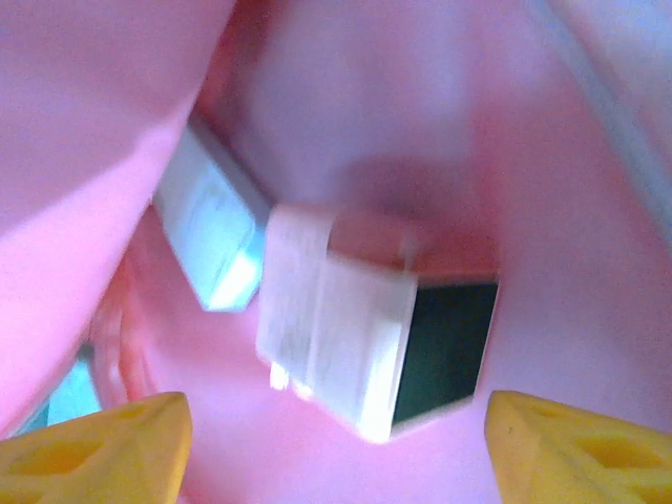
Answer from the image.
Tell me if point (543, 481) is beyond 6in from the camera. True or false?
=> False.
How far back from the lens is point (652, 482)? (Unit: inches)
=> From where the picture was taken, point (652, 482) is about 2.3in away.
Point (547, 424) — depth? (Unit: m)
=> The camera is separated from point (547, 424) by 0.073m.
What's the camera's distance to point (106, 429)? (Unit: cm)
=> Point (106, 429) appears at a camera distance of 7.2cm.
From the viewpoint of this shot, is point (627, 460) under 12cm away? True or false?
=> True.
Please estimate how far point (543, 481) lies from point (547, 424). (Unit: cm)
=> The straight-line distance between point (543, 481) and point (547, 424) is 0.9cm.
